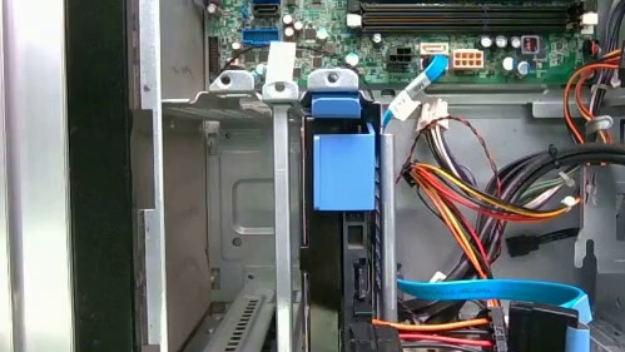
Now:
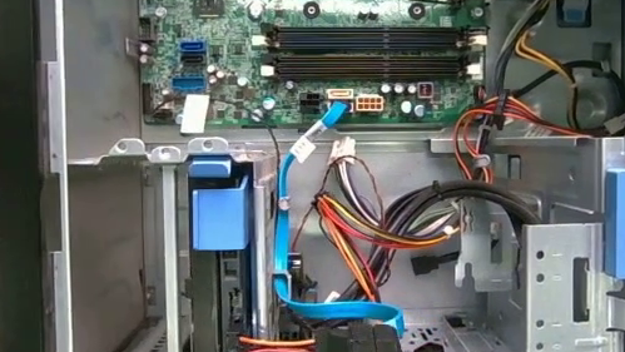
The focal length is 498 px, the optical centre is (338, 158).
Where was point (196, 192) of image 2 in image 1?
[317, 137]
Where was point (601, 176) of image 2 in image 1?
out of view
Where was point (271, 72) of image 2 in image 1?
[358, 21]
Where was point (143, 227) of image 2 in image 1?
[207, 201]
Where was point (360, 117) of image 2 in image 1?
[454, 76]
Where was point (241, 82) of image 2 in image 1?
[320, 35]
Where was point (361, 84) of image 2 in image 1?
[455, 38]
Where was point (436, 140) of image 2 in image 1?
[538, 104]
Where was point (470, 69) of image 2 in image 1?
[586, 19]
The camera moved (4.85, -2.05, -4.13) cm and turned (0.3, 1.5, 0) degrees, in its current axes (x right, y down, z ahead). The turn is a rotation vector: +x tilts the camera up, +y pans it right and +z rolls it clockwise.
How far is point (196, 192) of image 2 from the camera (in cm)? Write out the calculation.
In image 1: (317, 137)
Lens distortion: small
Corrected for the turn = (317, 137) rotated by (-0.3, -1.5, 0) degrees = (304, 140)
Shift in x = 304 − 196 = 108 px
Pixels from centre = 304 − 338 = -34 px
Depth = (focal length × move right − pixels from centre × move ahead) ÷ shift = (498 × 4.85 − (-34) × (-4.13)) ÷ 108 = (2415.3 − 140.42) ÷ 108 = 2274.88 ÷ 108 = 21.1 cm
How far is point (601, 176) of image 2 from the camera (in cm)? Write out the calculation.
In image 1: out of view, so can't triangulate
Estimated depth ≈ 21.5 cm
